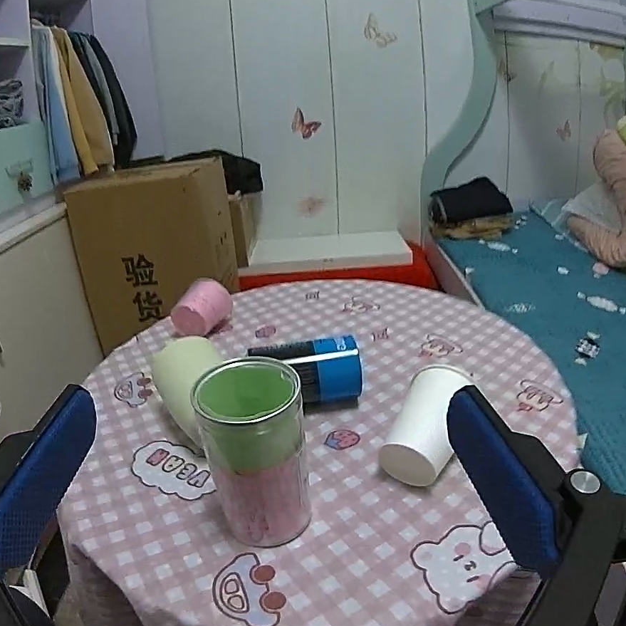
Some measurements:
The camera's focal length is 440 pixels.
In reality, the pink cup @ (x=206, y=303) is 59 millimetres wide.
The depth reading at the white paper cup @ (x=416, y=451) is 292 millimetres.
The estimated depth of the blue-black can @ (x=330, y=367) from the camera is 404 millimetres.
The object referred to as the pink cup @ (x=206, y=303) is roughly 88 millimetres long.
